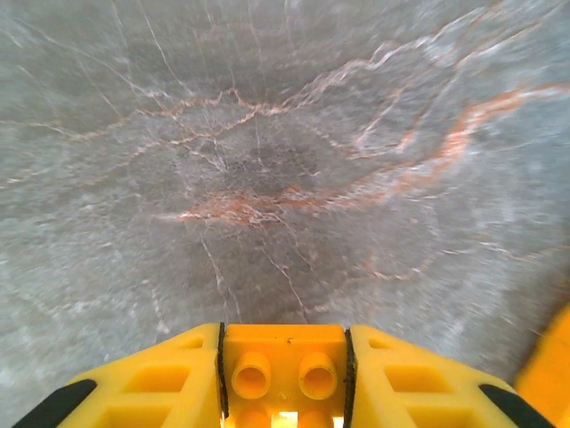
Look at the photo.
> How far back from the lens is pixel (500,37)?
Close to 4.3 in.
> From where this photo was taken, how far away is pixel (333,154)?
Estimated at 4.4 in.
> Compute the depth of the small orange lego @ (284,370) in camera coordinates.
The depth is 3.2 in.
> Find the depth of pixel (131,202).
Its depth is about 4.4 in.
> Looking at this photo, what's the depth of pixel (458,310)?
Its depth is about 4.6 in.
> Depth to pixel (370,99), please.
Approximately 4.3 in.
